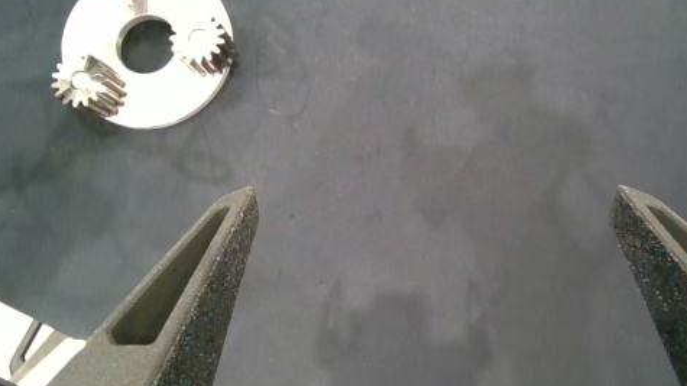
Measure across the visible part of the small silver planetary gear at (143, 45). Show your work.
Real size ≈ 14.1 cm
Opposite edges: (65, 26), (230, 67)
Size in pixels = √((230 − 65)² + (67 − 26)²) = 170 px
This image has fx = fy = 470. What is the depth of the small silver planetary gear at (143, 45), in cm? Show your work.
Depth = focal length × real size / size in pixels = 470 × 14.1 / 170 = 39.0 cm
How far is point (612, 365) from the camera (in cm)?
35.5
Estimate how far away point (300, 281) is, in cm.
36.4
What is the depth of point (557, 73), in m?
0.381
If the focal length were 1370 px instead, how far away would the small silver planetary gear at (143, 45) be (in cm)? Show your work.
Depth = focal length × real size / size in pixels = 1370 × 14.1 / 170 = 113.6 cm
